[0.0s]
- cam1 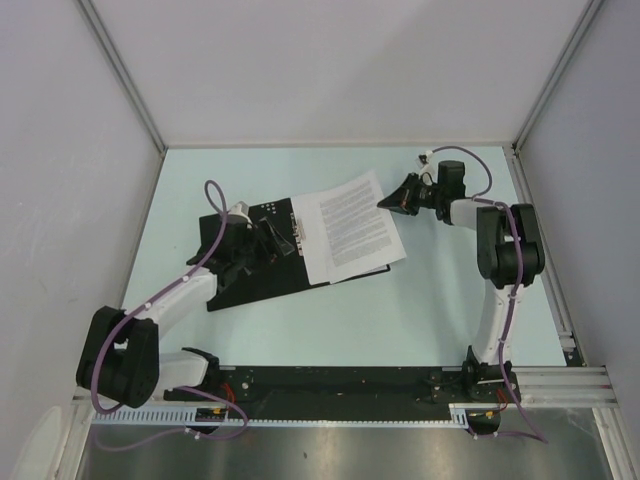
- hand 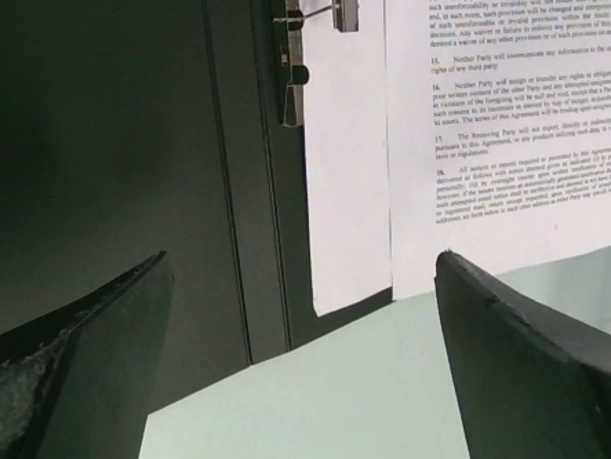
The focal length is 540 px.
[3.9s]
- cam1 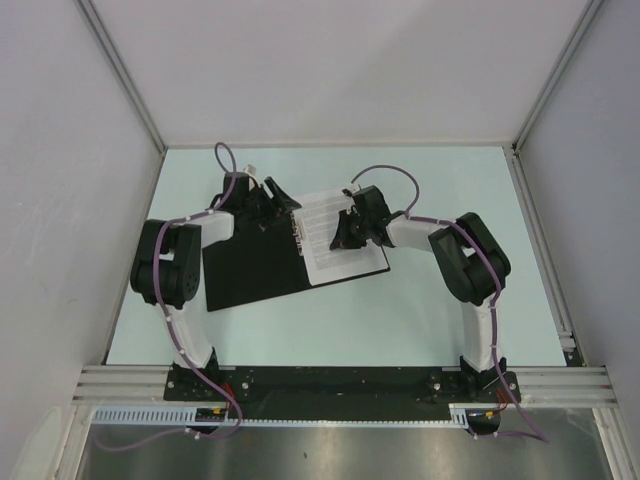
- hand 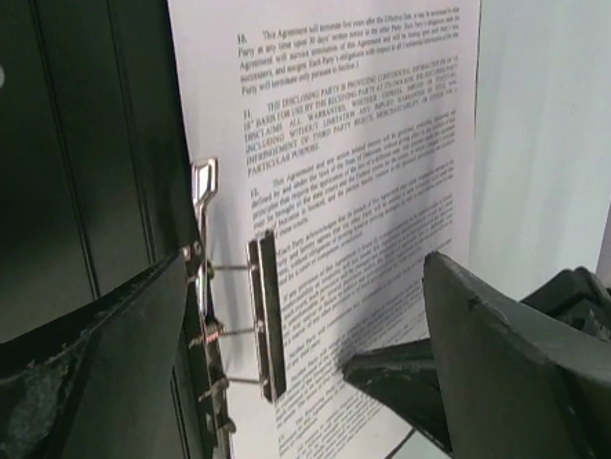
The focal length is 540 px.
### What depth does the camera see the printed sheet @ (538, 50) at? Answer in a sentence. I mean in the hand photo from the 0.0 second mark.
The photo places the printed sheet @ (538, 50) at a depth of 27.9cm.

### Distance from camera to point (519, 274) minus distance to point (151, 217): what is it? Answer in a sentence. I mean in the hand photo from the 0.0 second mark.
Point (519, 274) is farther from the camera than point (151, 217) by 16.6cm.

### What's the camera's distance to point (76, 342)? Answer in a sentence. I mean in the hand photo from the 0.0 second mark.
Point (76, 342) is at a depth of 9.1cm.

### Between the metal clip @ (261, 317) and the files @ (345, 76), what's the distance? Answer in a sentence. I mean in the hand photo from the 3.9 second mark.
Measured point to point, the metal clip @ (261, 317) and the files @ (345, 76) are 10.6cm apart.

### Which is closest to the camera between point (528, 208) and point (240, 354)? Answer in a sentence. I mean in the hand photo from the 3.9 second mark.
Comparing point (528, 208) with point (240, 354), the nearer to the camera is point (240, 354).

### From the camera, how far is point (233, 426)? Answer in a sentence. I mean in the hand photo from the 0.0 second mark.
The z-distance from the camera to point (233, 426) is 24.9cm.

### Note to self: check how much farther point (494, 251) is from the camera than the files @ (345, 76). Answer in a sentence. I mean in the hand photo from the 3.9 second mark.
The offset in depth of point (494, 251) relative to the files @ (345, 76) is 18.1cm.

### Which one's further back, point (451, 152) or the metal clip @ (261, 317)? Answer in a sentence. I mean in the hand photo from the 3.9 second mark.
Looking at point (451, 152) and the metal clip @ (261, 317), the one further back is point (451, 152).

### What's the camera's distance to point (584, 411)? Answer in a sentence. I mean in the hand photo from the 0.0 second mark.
The camera is separated from point (584, 411) by 7.2cm.

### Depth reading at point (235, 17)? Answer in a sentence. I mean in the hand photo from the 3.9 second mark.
As far as I can tell, point (235, 17) is 17.4cm from the camera.

